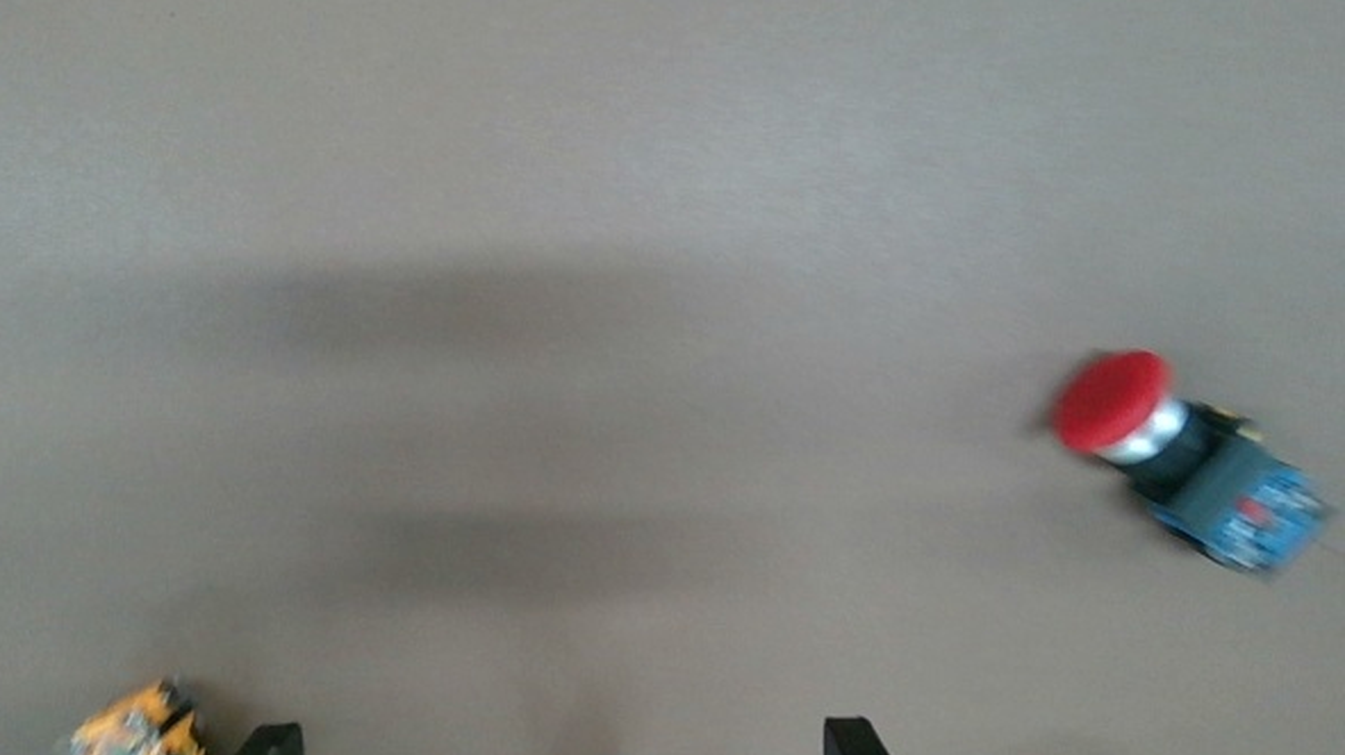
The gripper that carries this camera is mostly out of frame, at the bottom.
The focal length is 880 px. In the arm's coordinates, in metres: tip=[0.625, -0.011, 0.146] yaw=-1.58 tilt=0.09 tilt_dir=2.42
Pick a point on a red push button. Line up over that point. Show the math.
Red push button: at (1186, 462)
Going straight down, the gripper lands at: (610, 511)
Offset right in the image ≈ 0.180 m
Offset up in the image ≈ 0.023 m
Image right, in the arm's axes = (cos(yaw), sin(yaw)) = (cos(-1.58), sin(-1.58)) = (-0.009, -1.000)
Image up, in the arm's axes = (-sin(yaw), cos(yaw)) = (1.000, -0.009)
Move = offset right * image right + offset up * image up = 0.180 * (-0.009, -1.000) + 0.023 * (1.000, -0.009) = (0.021, -0.180) m
Target = tip + move = (0.625, -0.011) + (0.021, -0.180) = (0.646, -0.191) m
Distance to move = sqrt(0.021^2 + (-0.180)^2) = 0.181 m
Lined up before the move (within 0.02 m)? 0.181 >= 0.02, so no
